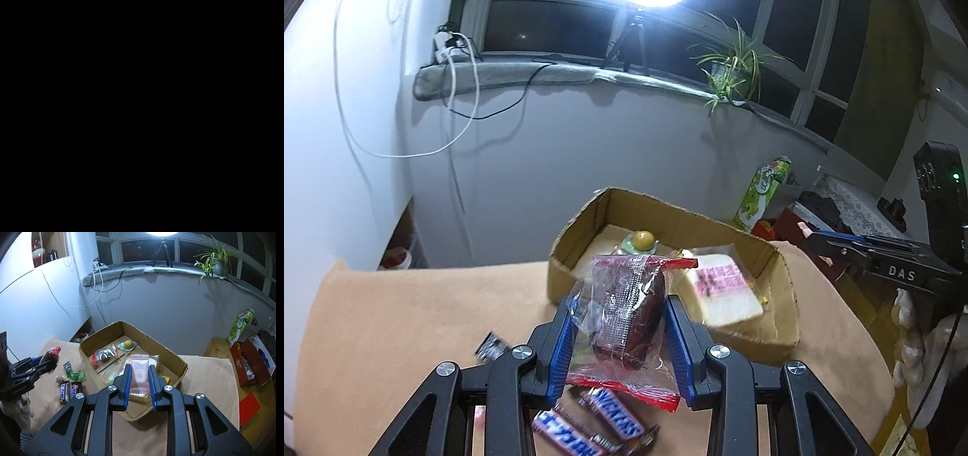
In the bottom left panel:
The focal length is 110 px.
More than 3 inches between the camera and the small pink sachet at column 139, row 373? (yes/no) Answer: Yes.
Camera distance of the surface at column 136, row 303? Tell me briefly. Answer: 25.1 inches.
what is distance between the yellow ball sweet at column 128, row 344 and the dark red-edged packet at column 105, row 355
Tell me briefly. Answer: Somewhere around 3.0 inches.
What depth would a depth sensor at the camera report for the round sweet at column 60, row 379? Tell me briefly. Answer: 9.9 inches or so.
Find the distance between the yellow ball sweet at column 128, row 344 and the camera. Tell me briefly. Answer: It's about 12.6 inches away.
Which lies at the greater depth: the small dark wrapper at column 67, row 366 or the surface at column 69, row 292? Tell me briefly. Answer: I think the surface at column 69, row 292.
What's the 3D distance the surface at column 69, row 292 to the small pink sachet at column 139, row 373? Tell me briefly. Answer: Best guess: 27.5 inches.
